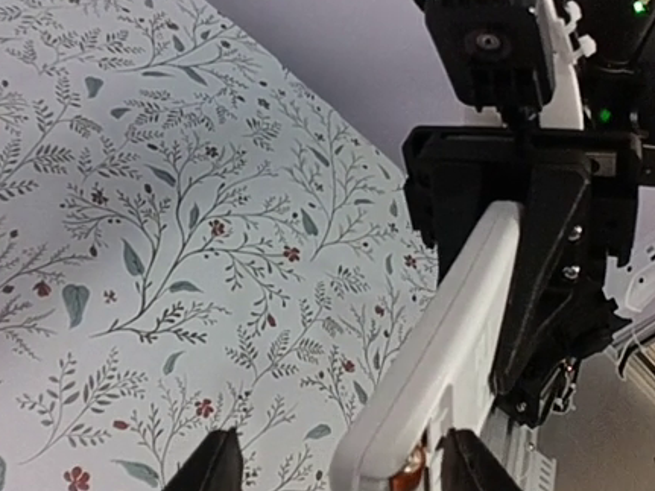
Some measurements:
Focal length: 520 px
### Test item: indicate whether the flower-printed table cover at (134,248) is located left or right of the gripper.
Left.

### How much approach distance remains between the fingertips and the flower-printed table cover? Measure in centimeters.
26.0 centimeters.

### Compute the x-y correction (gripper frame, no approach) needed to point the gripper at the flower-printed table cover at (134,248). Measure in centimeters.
Left by 15.9 centimeters, down by 11.3 centimeters.

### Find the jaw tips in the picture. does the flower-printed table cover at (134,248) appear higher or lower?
Higher.

